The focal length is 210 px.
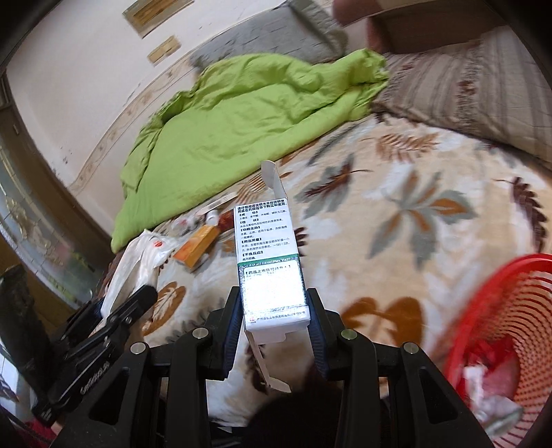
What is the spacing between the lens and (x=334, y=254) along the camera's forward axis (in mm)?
254

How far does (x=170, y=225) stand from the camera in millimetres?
688

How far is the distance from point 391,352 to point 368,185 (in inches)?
11.69

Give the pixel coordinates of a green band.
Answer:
(267, 261)

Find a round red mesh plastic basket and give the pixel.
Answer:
(497, 309)

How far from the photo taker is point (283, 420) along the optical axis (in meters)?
0.157

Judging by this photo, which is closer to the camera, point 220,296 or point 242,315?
point 242,315

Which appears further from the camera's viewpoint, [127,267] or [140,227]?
[140,227]

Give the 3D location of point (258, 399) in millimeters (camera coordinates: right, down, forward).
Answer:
(-15, 180, 185)

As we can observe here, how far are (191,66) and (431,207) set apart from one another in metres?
1.089

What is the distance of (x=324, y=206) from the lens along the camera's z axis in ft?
1.097

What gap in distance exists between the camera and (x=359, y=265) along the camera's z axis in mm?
223

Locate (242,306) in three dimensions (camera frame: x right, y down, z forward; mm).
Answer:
(-16, 36, 108)

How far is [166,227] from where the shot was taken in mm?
696

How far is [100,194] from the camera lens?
102.8 centimetres

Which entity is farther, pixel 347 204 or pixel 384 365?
pixel 347 204

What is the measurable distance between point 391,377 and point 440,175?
0.300 meters

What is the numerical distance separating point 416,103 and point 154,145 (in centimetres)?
91.5

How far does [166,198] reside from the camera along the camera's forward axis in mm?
684
